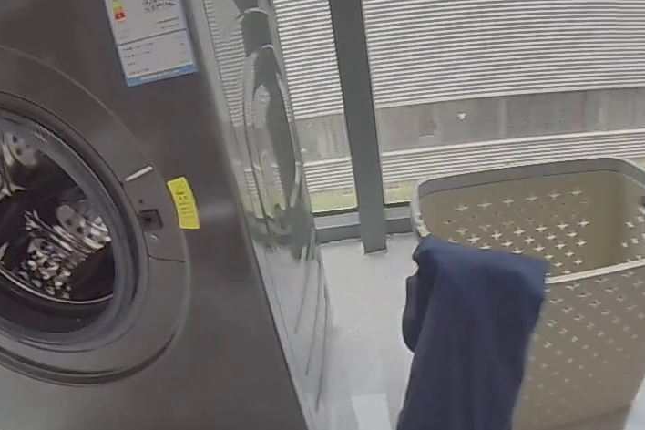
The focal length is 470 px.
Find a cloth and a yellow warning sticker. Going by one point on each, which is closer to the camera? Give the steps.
Cloth: at (470, 317), depth ≈ 49.5 cm
Yellow warning sticker: at (179, 186), depth ≈ 42.7 cm
Depths: 42.7 < 49.5
Closer: yellow warning sticker
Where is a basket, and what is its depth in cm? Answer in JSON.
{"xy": [616, 234], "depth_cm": 73.3}
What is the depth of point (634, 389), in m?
0.667
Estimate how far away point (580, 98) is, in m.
1.153
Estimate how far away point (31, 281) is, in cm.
61.8
